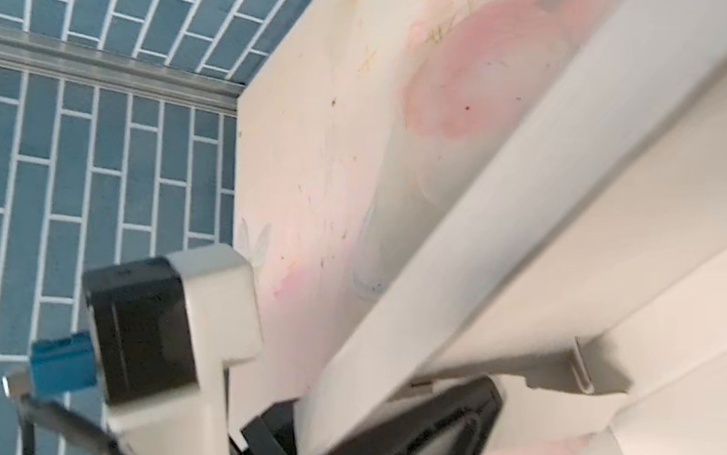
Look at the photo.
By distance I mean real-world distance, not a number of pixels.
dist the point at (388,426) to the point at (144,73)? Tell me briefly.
About 70.1 cm apart.

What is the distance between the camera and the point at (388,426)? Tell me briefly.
I'd say 20.9 cm.

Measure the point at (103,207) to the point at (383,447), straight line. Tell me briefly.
It's about 64.6 cm.

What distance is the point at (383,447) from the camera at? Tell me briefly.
The depth is 20.0 cm.

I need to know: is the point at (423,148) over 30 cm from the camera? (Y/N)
Y

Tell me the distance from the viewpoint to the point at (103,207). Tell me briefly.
74.9 cm or so.

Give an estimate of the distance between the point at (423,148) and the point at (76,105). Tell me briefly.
Straight line: 53.2 cm.

